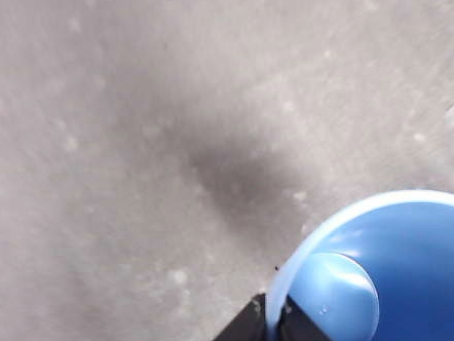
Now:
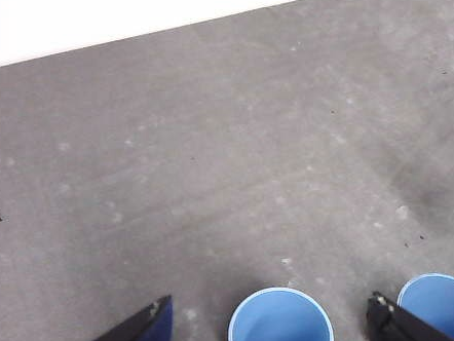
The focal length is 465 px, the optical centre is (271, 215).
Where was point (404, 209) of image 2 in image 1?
out of view
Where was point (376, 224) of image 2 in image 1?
[417, 136]
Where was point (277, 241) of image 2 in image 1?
[287, 169]
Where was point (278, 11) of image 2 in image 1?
out of view
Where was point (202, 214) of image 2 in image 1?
[185, 133]
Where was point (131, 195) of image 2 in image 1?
[87, 109]
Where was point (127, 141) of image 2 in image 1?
[72, 22]
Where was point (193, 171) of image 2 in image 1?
[168, 66]
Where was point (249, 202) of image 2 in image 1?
[246, 112]
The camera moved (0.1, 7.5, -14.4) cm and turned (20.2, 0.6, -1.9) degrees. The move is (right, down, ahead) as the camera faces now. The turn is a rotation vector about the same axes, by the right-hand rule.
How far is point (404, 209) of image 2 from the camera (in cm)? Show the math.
In image 1: out of view, so can't triangulate
Depth by eye ~ 60.2 cm
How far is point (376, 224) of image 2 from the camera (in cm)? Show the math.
In image 1: (417, 136)
Lens distortion: small
Corrected for the turn = (417, 136) rotated by (-20.2, -0.6, 1.9) degrees = (412, 306)
Disparity in y = 306 - 224 = 82 px
Pixels from centre = 306 - 215 = 91 px
Depth = (focal length * move down - pixels from centre * move ahead) / disparity = (465 * 7.5 - 91 * (-14.4)) / 82 = (3487.5 - (-1310.4)) / 82 = 4797.9 / 82 = 58.5 cm
